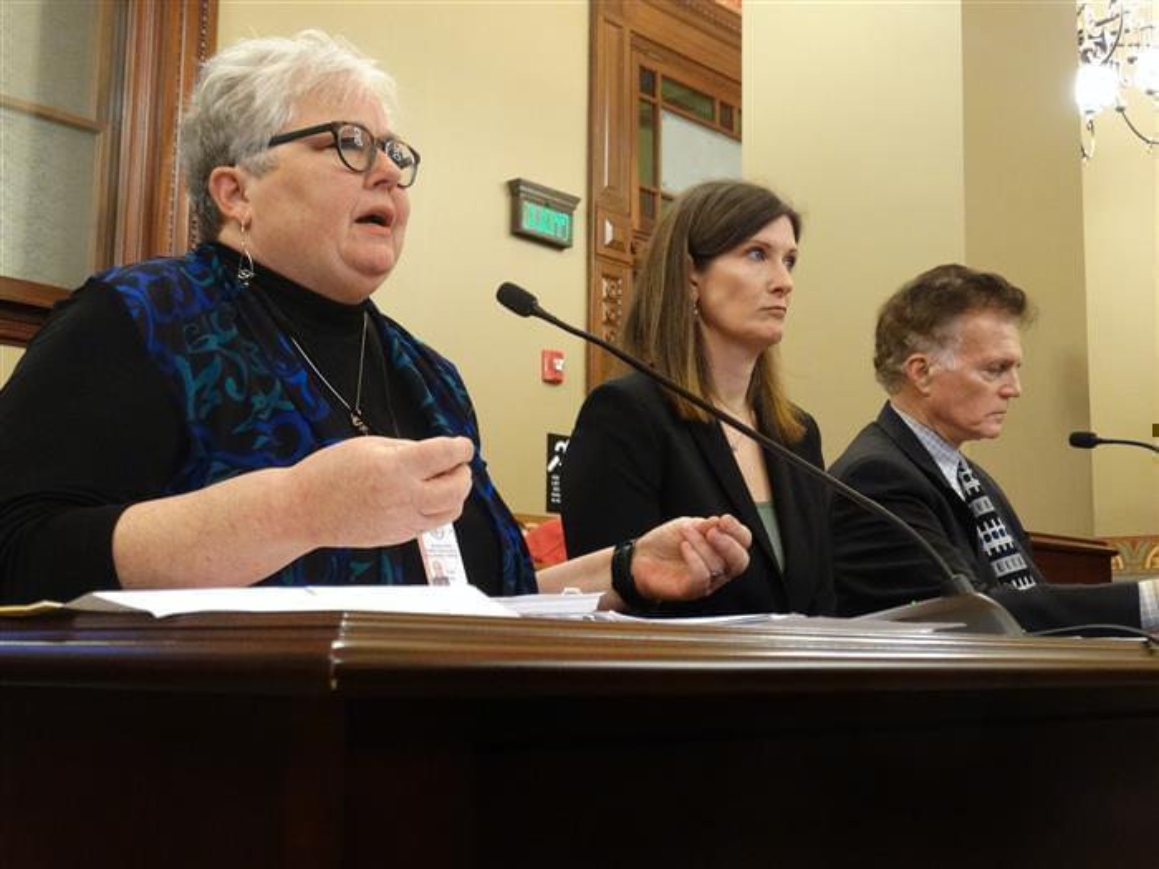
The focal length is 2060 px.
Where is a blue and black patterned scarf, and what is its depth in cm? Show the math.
Position in the image: (285, 401)
Edges: (100, 275), (533, 580)
Span in pixels = sqrt((533 - 100)^2 + (580 - 275)^2) = 530 px
Actual span ≈ 43.8 cm
Distance from the camera = focal length * actual span / span in pixels = 2060 * 43.8 / 530 = 170.2 cm
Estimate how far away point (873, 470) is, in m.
2.531
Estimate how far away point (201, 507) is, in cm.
141.7
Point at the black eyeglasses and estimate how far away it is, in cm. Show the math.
Position in the image: (360, 148)
Edges: (278, 133), (418, 163)
Span in pixels = sqrt((418 - 278)^2 + (163 - 133)^2) = 143 px
Actual span ≈ 12.7 cm
Distance from the camera = focal length * actual span / span in pixels = 2060 * 12.7 / 143 = 183.0 cm
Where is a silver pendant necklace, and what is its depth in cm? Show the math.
Position in the image: (338, 396)
Edges: (292, 335), (365, 434)
Span in pixels = sqrt((365 - 292)^2 + (434 - 335)^2) = 123 px
Actual span ≈ 10.7 cm
Distance from the camera = focal length * actual span / span in pixels = 2060 * 10.7 / 123 = 179.2 cm
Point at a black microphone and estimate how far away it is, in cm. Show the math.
Position in the image: (923, 611)
Edges: (505, 283), (1017, 636)
Span in pixels = sqrt((1017 - 505)^2 + (636 - 283)^2) = 622 px
Actual span ≈ 46.4 cm
Distance from the camera = focal length * actual span / span in pixels = 2060 * 46.4 / 622 = 153.7 cm
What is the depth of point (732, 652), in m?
1.183
